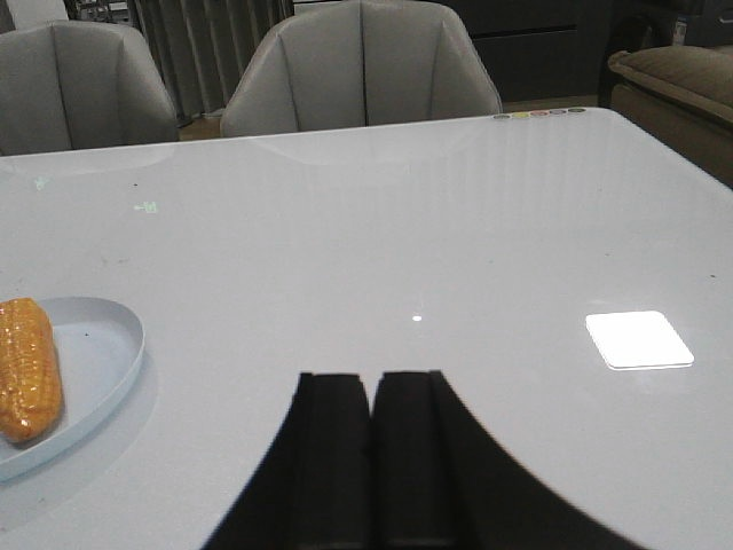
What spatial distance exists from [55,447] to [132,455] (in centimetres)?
4.4

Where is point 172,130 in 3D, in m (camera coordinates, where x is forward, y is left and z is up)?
(1.069, 0.359, 0.248)

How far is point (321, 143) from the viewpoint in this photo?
0.825 m

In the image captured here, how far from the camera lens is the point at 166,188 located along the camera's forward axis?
71.2cm

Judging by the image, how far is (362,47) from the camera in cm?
102.6

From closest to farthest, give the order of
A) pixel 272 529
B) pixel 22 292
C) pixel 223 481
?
pixel 272 529 < pixel 223 481 < pixel 22 292

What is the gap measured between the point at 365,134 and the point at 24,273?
49.0 centimetres

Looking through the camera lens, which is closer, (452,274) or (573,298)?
(573,298)

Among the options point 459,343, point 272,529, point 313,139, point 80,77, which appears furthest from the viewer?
point 80,77

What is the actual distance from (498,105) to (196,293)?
2.111ft

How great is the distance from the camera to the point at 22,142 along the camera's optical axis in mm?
1143

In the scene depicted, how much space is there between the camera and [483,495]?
72 mm

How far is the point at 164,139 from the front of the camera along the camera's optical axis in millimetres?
1067

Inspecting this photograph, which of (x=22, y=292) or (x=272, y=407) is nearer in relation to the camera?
(x=272, y=407)

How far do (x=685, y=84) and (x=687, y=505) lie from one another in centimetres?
123.1

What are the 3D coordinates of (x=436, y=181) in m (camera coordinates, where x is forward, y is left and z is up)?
(0.664, -0.087, 0.094)

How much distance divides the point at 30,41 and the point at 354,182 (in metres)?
0.856

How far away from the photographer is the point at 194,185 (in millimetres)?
716

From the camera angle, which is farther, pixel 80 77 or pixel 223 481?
pixel 80 77

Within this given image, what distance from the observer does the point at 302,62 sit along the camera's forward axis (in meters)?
1.013

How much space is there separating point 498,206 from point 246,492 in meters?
0.539

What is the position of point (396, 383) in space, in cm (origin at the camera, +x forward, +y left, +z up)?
(10.9, -0.7, -2.3)

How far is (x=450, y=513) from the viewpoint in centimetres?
7.7
